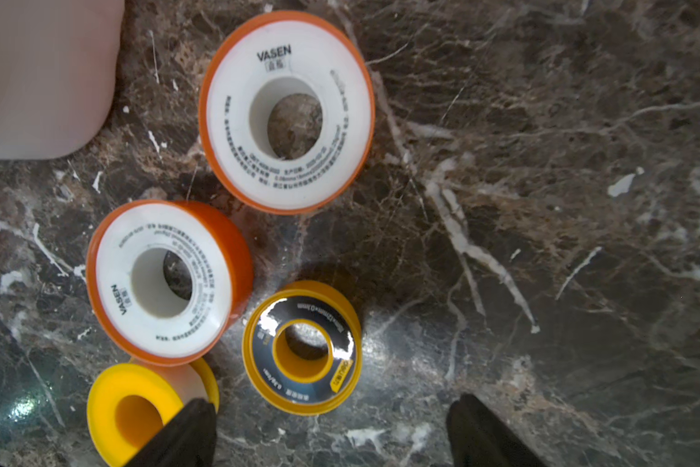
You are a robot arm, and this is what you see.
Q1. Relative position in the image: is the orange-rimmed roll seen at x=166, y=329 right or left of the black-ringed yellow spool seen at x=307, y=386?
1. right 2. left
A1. 2

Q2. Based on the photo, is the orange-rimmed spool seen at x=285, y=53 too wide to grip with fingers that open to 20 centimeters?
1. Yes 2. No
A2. 2

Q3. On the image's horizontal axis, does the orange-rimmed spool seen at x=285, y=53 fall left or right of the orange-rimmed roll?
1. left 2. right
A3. 2

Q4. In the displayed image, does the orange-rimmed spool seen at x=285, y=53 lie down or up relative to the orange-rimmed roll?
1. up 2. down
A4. 1

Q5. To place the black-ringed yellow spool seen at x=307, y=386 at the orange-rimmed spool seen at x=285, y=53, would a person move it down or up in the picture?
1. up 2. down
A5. 1

